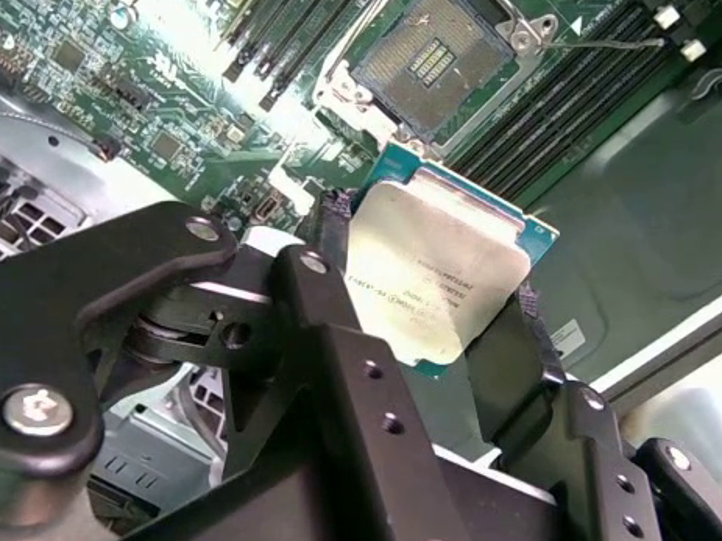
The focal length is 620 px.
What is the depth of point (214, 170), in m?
0.33
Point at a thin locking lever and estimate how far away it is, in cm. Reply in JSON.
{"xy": [619, 42], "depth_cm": 28.0}
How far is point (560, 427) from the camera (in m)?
0.11
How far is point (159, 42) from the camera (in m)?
0.29
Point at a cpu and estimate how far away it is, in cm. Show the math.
Location: (434, 276)
Edges: (349, 220), (500, 308)
Size in the image = √((500 − 349)² + (308 − 220)²) = 175 px
True size ≈ 4.3 cm
Depth = focal length × true size ÷ size in the image = 620 × 4.3 ÷ 175 = 15.2 cm
